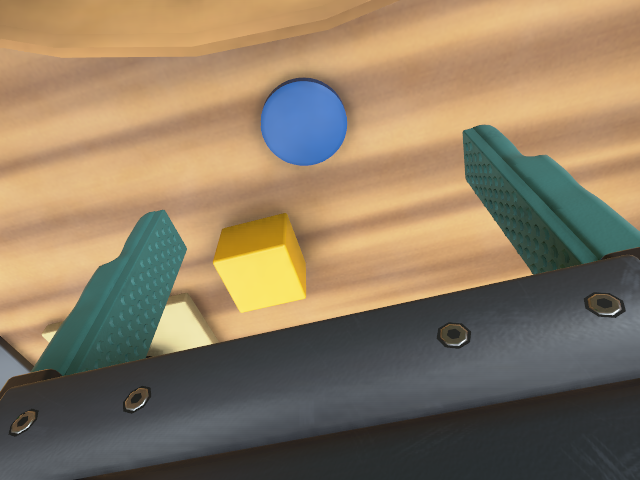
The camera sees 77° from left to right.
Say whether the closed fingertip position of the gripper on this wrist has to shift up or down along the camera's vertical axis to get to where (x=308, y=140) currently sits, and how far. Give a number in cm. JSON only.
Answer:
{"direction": "up", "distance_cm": 4.3}

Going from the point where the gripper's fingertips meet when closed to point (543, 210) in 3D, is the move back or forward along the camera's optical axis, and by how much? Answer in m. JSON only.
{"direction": "back", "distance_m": 0.057}

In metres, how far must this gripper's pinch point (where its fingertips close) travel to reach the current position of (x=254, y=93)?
0.117

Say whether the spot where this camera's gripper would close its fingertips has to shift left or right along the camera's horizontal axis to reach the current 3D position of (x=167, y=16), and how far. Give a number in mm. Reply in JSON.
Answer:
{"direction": "left", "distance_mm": 38}

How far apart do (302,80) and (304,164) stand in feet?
0.166

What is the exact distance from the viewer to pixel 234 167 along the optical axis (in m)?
0.266

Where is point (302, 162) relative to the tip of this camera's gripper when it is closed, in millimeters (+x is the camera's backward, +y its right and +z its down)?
(-103, -9, -32)

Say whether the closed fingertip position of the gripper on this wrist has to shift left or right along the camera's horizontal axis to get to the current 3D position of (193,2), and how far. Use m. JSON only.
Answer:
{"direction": "left", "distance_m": 0.032}

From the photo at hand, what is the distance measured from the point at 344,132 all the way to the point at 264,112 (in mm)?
49

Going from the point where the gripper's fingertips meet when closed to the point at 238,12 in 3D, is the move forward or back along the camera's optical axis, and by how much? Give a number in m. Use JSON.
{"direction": "back", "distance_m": 0.047}

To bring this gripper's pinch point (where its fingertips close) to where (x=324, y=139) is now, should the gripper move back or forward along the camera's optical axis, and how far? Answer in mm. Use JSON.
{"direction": "forward", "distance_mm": 95}

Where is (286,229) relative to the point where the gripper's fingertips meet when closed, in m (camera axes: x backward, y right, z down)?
(-0.120, -0.020, 0.010)

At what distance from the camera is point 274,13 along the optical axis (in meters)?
0.102

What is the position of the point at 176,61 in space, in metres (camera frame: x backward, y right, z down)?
(-0.227, -0.080, -0.100)

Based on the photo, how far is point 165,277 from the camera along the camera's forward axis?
0.460 ft

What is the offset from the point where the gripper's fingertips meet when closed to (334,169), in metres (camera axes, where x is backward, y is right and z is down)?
(-0.118, 0.012, -0.030)

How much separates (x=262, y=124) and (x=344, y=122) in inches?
1.93

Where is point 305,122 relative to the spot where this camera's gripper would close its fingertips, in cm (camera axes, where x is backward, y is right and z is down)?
(-8.8, -0.6, -5.2)

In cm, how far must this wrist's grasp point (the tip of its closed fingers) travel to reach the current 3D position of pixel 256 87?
11.7

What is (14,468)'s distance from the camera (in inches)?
2.38
